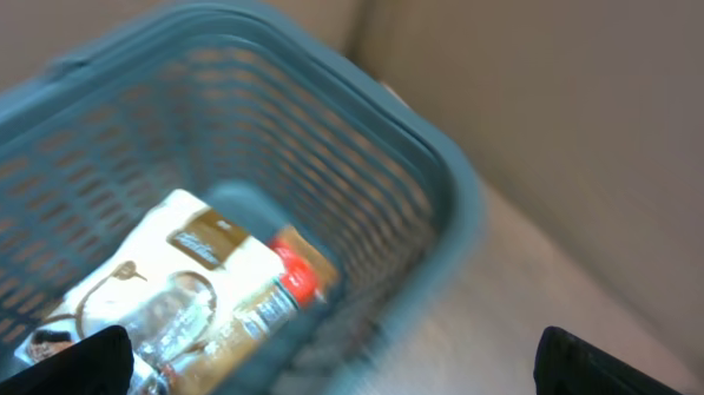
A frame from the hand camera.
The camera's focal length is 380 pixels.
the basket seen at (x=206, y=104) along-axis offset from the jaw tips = 13.1 in
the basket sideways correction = Left by 4.9 in
